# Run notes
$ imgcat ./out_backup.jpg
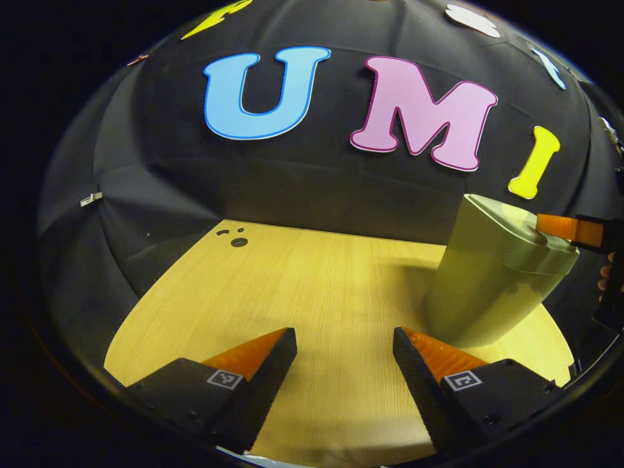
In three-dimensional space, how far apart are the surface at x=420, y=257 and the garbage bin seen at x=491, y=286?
About 41.7 centimeters, straight-line.
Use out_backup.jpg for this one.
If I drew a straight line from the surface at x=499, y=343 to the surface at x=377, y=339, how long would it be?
My estimate is 29.5 centimeters.
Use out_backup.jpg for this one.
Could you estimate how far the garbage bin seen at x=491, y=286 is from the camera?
19.2 centimeters or so.
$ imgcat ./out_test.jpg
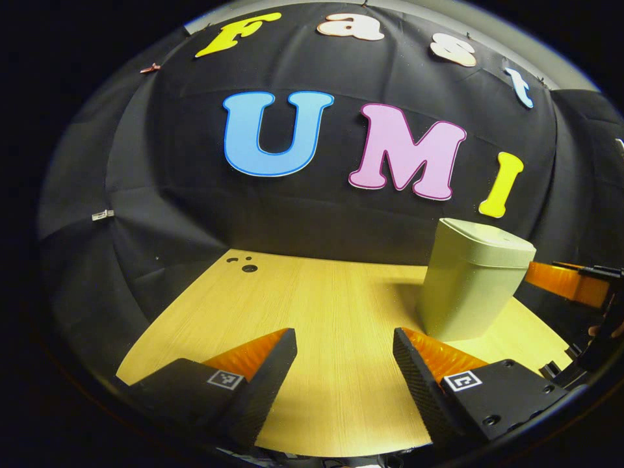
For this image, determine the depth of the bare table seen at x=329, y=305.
It's roughly 52.0 centimeters from the lens.
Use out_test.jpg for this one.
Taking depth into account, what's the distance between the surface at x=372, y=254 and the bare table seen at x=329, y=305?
Just about 31.3 centimeters.
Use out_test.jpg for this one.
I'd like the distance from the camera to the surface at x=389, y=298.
Maybe 55.6 centimeters.
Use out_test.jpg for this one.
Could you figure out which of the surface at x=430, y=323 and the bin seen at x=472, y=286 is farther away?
the surface at x=430, y=323
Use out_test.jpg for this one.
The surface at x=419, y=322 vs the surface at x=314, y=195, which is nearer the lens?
The surface at x=419, y=322.
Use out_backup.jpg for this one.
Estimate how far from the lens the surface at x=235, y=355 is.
The surface at x=235, y=355 sits about 10.2 centimeters away.
